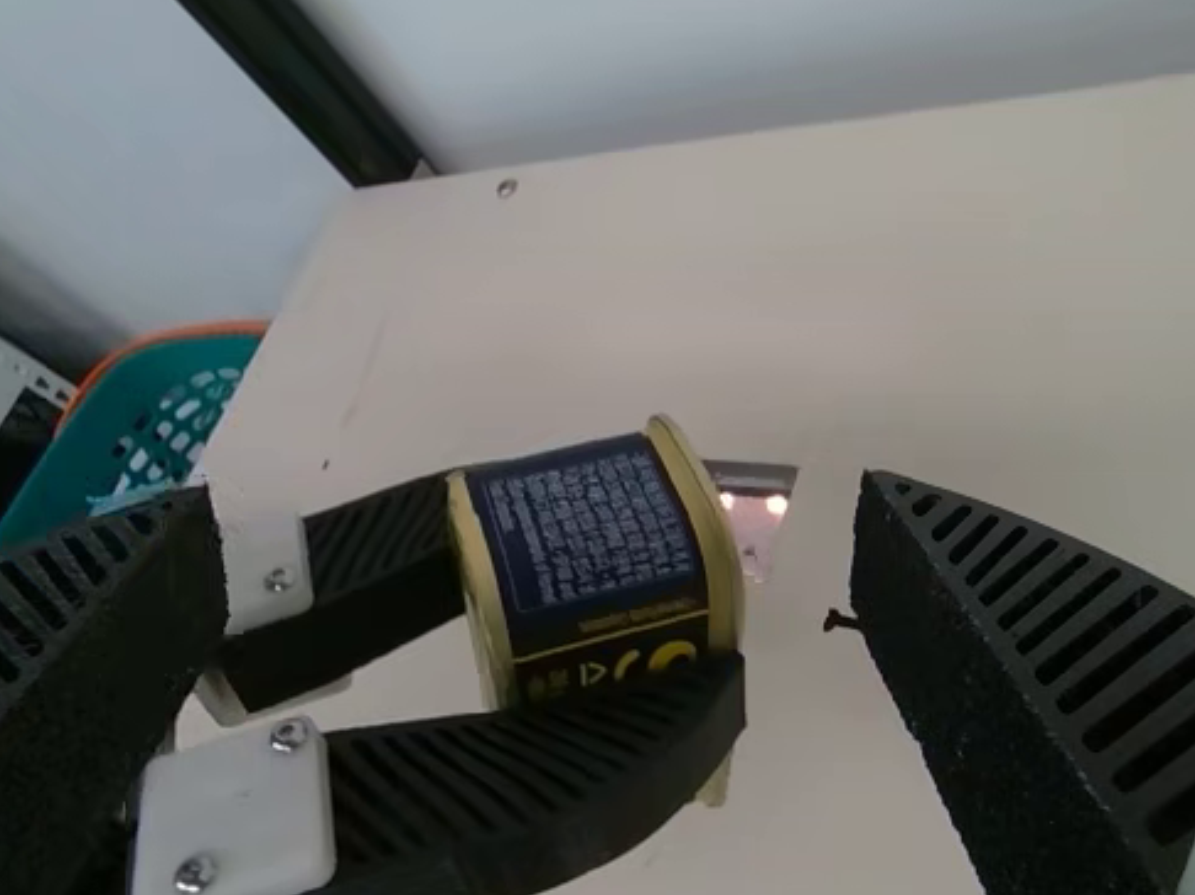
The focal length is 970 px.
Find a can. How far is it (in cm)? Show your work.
Pixel: (593, 547)
Edge pixels: (466, 591), (726, 526)
Apparent size = √((726 − 466)² + (591 − 526)²) = 268 px
True size ≈ 5.0 cm
Distance = focal length × true size / apparent size = 970 × 5.0 / 268 = 18.1 cm
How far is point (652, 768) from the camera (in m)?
0.173
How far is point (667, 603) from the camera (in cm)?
17.8
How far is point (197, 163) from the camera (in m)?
0.825
